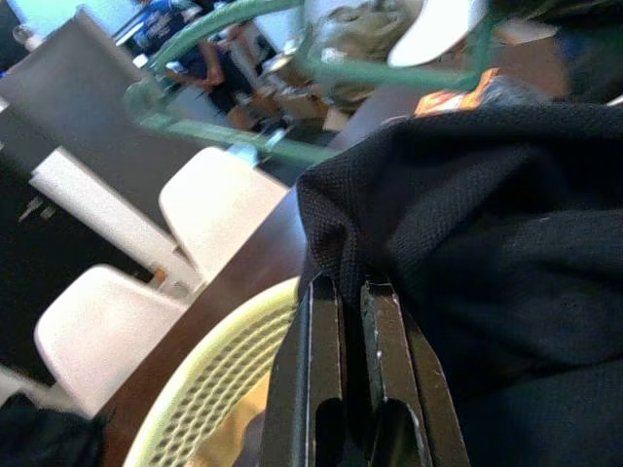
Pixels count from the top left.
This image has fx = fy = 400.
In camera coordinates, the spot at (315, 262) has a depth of 9cm.
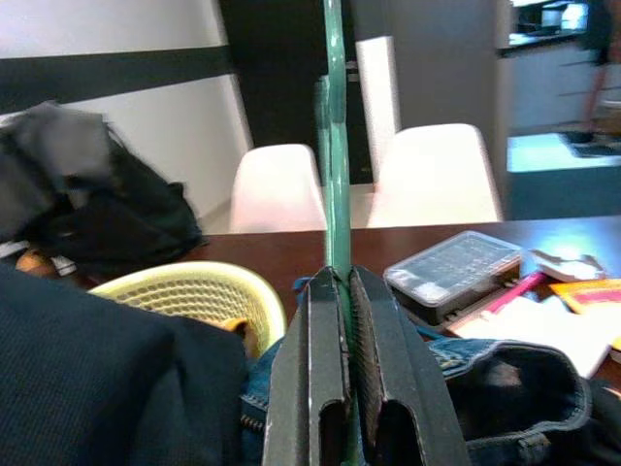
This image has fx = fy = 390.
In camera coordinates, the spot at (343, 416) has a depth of 7cm.
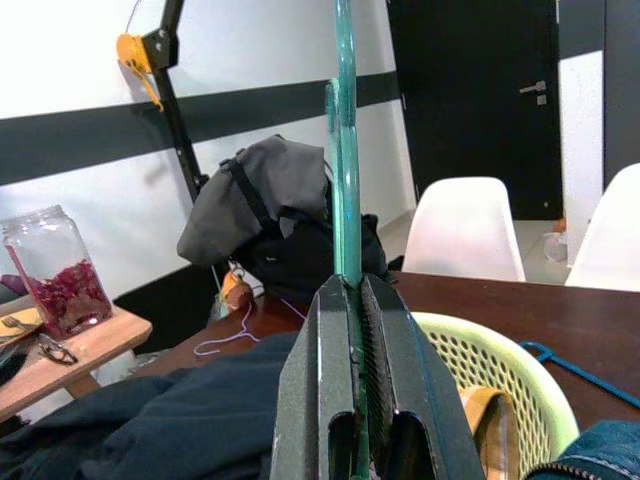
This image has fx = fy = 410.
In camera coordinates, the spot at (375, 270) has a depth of 78cm.
